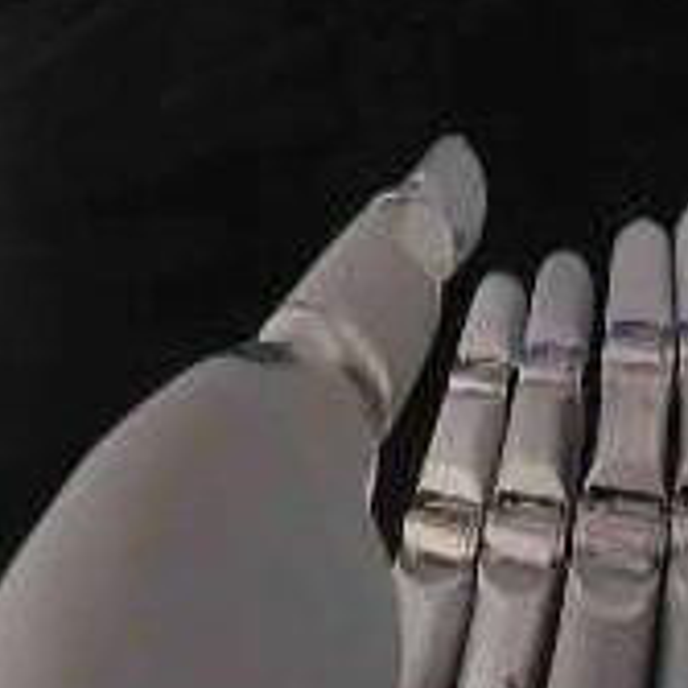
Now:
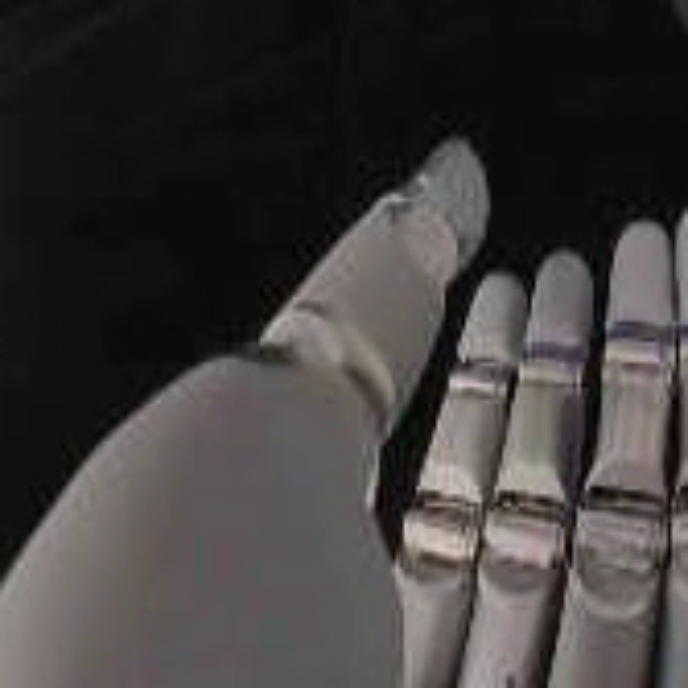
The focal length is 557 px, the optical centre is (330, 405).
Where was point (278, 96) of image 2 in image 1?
[288, 74]
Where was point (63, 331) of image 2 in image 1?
[81, 314]
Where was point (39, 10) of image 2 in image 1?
[47, 2]
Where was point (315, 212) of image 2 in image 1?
[328, 184]
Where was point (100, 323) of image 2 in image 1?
[117, 304]
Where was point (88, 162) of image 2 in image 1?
[101, 147]
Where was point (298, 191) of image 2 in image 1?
[311, 165]
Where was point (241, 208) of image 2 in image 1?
[254, 184]
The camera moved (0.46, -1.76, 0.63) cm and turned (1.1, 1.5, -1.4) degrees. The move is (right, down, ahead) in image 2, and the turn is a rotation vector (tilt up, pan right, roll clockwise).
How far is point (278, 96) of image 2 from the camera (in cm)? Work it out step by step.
Same point in image 1: (288, 74)
Lens distortion: too large to triangulate
Depth ≈ 77.2 cm
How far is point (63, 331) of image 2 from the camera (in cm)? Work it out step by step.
Same point in image 1: (81, 314)
Lens distortion: too large to triangulate
Depth ≈ 80.6 cm
